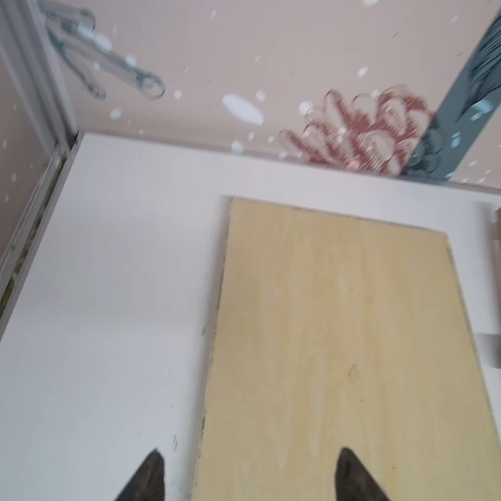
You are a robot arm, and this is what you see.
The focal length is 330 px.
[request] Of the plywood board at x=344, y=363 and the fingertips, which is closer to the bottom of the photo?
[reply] The fingertips.
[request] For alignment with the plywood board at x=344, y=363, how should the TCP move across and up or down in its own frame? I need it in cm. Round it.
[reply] 10 cm right and 14 cm down.
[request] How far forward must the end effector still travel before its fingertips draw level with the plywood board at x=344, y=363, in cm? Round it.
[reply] 21 cm.
